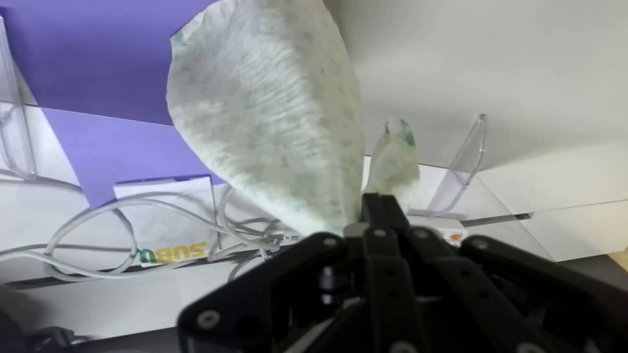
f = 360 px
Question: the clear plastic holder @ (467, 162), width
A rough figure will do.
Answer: 4 cm

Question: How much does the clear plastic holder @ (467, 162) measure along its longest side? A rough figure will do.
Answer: 17 cm

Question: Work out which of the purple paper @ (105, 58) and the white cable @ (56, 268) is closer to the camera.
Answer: the purple paper

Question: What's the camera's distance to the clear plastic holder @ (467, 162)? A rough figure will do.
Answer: 58 cm

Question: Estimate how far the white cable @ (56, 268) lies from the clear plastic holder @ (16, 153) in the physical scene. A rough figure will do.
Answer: 20 cm

